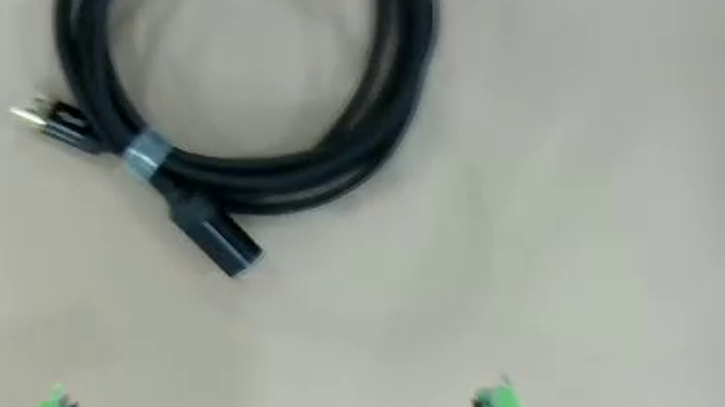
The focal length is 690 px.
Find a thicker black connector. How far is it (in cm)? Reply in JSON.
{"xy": [209, 226], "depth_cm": 23.2}
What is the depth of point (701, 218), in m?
0.268
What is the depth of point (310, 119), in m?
0.248
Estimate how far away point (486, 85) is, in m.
0.254
